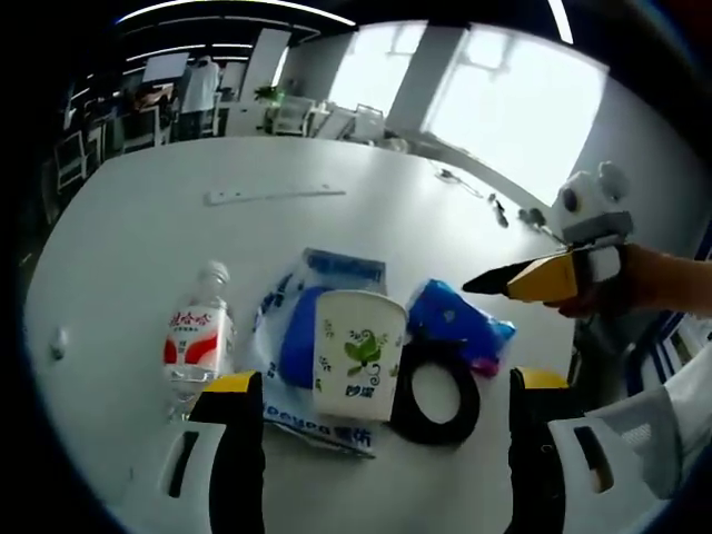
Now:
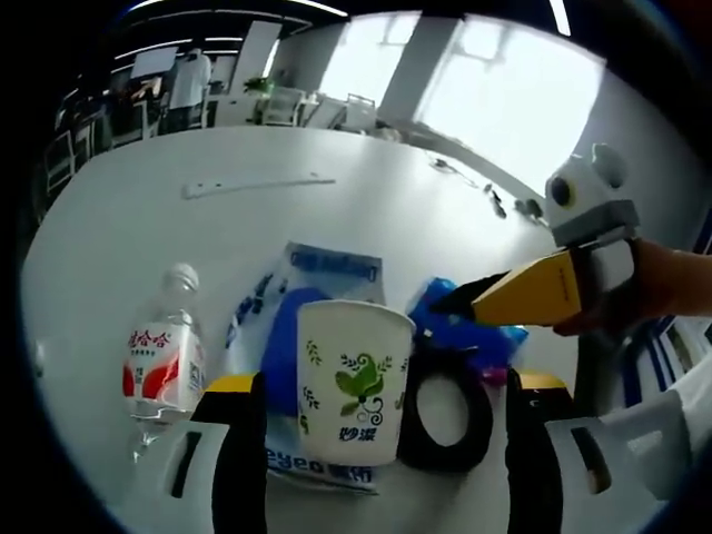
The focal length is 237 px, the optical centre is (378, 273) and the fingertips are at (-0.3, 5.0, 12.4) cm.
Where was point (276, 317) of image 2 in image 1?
[295, 310]
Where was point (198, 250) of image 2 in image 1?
[219, 253]
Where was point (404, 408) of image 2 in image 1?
[398, 380]
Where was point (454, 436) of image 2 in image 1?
[446, 415]
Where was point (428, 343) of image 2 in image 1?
[423, 334]
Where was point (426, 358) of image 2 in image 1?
[421, 347]
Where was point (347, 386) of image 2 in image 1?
[353, 354]
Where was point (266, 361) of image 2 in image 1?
[286, 342]
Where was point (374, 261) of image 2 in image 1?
[379, 265]
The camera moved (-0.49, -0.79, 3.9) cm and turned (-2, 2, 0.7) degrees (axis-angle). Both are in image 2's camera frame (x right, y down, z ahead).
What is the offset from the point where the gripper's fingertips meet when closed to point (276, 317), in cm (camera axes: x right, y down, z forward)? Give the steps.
In image 1: (295, 310)
Lens distortion: too large to triangulate
Estimated depth: about 17.6 cm
Right of the camera: about -8.2 cm
Down from the camera: about 3.5 cm
Offset = (right, down, depth) - fingertips = (-8.2, 3.5, 17.6) - (-0.3, 5.0, 12.4) = (-7.9, -1.5, 5.2) cm
Would closing now pinch that exact spot? no
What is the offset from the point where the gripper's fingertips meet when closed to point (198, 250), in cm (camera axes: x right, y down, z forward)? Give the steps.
In image 1: (219, 253)
Lens distortion: too large to triangulate
Estimated depth: about 20.1 cm
Right of the camera: about -19.5 cm
Down from the camera: about -2.5 cm
Offset = (right, down, depth) - fingertips = (-19.5, -2.5, 20.1) - (-0.3, 5.0, 12.4) = (-19.2, -7.5, 7.7) cm
Would closing now pinch that exact spot? no
